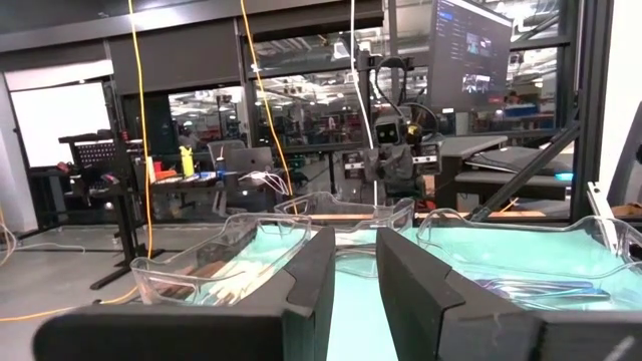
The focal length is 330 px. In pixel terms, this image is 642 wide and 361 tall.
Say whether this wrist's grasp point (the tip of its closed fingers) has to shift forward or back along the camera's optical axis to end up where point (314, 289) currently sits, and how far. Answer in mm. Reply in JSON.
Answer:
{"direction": "back", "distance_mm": 45}

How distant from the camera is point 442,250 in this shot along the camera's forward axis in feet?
2.09

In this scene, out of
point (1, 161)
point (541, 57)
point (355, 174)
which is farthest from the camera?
point (1, 161)

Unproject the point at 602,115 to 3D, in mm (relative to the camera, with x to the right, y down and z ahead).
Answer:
(536, -131, 618)

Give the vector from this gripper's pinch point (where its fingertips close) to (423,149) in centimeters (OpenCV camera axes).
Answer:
(17.3, -8.1, 48.5)

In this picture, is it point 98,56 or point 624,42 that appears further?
point 98,56

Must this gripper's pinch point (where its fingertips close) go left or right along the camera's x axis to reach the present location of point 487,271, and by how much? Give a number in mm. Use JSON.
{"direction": "right", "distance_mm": 267}

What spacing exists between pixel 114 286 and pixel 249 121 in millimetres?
1944

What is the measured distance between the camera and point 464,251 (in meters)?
0.63

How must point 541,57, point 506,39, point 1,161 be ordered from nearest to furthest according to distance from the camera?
point 506,39
point 541,57
point 1,161

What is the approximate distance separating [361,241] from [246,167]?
1.88 meters

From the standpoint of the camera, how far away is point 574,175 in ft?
2.20

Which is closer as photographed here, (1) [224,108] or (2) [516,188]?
(2) [516,188]

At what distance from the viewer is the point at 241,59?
11.078 feet

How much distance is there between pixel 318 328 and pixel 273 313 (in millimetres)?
30

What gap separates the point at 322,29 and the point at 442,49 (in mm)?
2614

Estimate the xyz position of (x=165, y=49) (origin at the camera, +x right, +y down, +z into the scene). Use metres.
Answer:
(-1.702, -1.435, 3.446)

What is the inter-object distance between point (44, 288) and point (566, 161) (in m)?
3.46

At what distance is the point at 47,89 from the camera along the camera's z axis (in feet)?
11.79

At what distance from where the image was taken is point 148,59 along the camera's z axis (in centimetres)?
348.2

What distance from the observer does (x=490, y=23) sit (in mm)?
1191

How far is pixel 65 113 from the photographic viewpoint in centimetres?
362.4

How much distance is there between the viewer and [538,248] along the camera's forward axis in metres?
0.62

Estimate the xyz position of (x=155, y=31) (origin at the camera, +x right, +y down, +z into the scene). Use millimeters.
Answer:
(-1789, -1620, 3423)

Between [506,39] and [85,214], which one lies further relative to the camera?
[85,214]

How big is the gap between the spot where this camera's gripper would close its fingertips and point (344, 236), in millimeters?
659

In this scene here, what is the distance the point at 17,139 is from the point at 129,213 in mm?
2428
